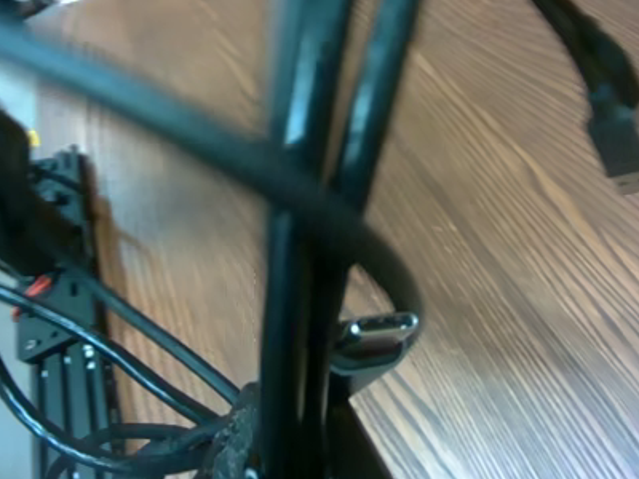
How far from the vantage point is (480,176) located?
0.413 m

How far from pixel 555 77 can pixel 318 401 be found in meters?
0.458

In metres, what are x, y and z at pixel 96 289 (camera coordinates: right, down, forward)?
(-0.184, 0.041, 0.425)

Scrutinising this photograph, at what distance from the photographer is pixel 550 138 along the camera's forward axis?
0.416m

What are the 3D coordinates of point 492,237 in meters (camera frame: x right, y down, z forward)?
(0.127, -0.002, 0.381)

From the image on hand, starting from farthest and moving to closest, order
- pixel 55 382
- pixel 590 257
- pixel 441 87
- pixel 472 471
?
1. pixel 441 87
2. pixel 55 382
3. pixel 590 257
4. pixel 472 471

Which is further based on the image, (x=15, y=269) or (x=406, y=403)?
(x=15, y=269)

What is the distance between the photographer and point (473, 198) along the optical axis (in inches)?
15.87

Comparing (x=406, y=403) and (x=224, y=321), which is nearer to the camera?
(x=406, y=403)

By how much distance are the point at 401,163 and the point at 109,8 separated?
570 millimetres

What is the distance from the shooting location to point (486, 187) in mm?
406

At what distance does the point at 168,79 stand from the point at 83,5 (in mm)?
311

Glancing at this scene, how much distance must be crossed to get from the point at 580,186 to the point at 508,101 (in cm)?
10.7

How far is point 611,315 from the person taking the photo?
329mm

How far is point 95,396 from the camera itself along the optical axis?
0.379 meters

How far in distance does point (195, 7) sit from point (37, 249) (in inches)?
16.93

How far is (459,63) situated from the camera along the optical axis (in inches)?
19.32

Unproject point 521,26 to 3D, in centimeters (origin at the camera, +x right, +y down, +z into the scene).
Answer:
(19.6, -20.7, 49.6)

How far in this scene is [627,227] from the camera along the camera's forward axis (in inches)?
14.07

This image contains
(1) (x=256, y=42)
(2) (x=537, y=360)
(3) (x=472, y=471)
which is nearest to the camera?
(3) (x=472, y=471)

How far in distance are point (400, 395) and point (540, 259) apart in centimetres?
13.6

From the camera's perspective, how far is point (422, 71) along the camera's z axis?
49.9 centimetres

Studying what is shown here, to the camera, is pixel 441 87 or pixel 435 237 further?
pixel 441 87
